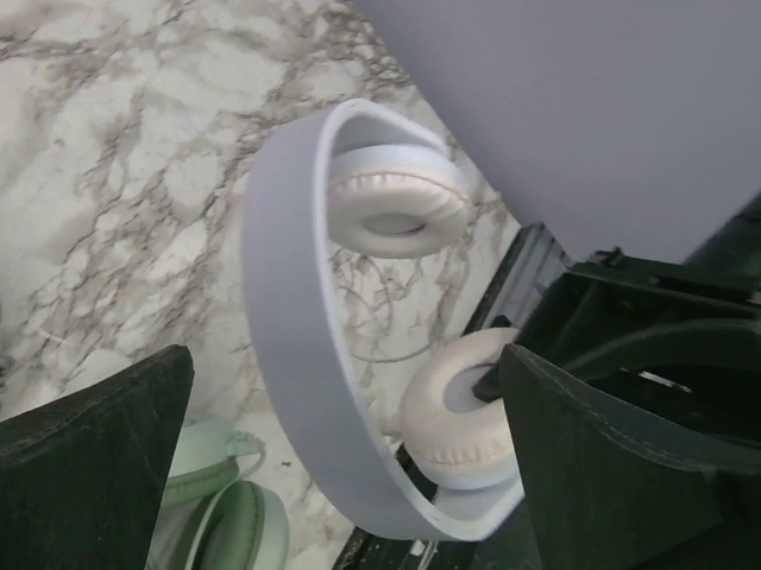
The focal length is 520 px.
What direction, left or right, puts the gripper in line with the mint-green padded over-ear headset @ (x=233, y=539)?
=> left
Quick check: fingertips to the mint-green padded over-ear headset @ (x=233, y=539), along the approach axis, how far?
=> about 6mm
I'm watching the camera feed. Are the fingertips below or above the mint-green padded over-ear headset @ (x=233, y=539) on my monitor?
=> above
